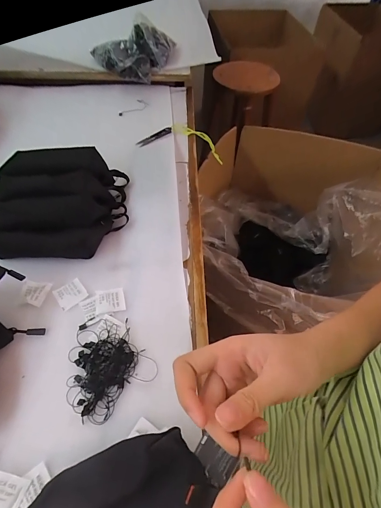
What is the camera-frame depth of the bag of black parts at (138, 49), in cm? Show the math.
Edge pixels: (149, 20), (104, 69)
Real size across the view ~ 16.6 cm
Size in the image = sqrt((149 - 104)**2 + (69 - 20)**2) = 67 px
Focal length ~ 300 px
Depth = focal length * real size / size in the image = 300 * 16.6 / 67 = 74.3 cm
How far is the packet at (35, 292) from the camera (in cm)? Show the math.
Edge pixels: (22, 288), (51, 288)
Real size across the view ~ 4.3 cm
Size in the image = 51 - 22 = 29 px
Depth = focal length * real size / size in the image = 300 * 4.3 / 29 = 44.5 cm
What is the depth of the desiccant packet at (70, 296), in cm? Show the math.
Edge pixels: (57, 302), (84, 286)
Real size across the view ~ 4.6 cm
Size in the image = sqrt((84 - 57)**2 + (302 - 286)**2) = 31 px
Depth = focal length * real size / size in the image = 300 * 4.6 / 31 = 44.5 cm
